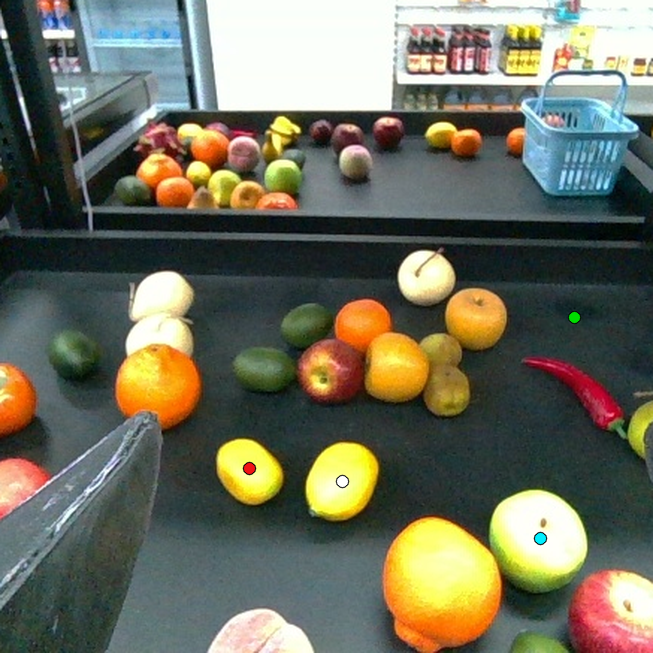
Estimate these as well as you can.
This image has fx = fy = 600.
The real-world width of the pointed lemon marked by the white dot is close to 6.8 cm.
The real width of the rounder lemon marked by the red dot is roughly 7.7 cm.
